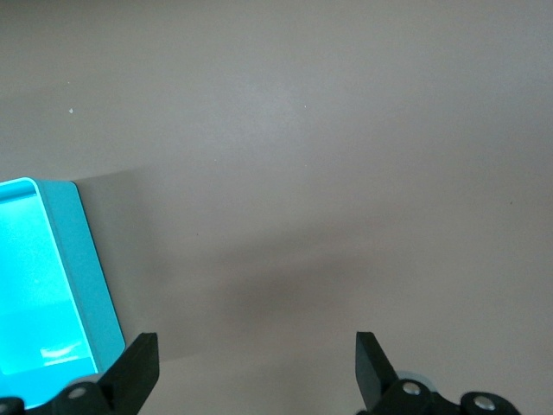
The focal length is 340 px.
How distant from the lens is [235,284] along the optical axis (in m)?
0.568

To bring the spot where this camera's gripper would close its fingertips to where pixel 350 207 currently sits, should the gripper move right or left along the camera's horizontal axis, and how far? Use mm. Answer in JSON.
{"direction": "right", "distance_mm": 127}

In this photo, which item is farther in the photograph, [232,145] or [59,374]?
[59,374]

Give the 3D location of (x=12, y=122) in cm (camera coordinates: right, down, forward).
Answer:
(-42.1, -14.0, 52.4)

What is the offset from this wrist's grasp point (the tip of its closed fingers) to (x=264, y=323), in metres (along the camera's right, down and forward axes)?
(-0.015, 0.133, 0.415)

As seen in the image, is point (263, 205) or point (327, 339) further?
point (327, 339)

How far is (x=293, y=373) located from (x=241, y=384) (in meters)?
0.095

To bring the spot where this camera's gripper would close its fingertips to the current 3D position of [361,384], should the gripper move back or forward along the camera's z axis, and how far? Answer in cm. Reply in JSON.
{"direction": "back", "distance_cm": 2.7}

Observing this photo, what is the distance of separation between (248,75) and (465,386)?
0.659m

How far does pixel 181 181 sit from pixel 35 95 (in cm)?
26.1

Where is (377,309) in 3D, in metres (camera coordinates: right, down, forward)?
(0.170, 0.169, 0.578)

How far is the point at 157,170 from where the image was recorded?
538mm

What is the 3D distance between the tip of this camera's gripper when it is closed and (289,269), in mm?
404

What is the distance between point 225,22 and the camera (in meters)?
0.506

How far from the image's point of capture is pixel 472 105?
0.529m

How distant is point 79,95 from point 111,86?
53 millimetres

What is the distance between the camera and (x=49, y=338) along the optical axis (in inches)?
22.78

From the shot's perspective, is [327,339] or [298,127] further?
[327,339]

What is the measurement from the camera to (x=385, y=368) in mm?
116

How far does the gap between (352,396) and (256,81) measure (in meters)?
0.569

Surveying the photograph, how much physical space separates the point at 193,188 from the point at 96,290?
0.221 metres

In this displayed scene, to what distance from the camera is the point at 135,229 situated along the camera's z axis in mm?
552

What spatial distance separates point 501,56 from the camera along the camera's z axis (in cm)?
51.9

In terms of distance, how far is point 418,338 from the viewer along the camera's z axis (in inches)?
23.13

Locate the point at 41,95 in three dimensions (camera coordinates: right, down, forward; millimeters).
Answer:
(-372, -181, 518)
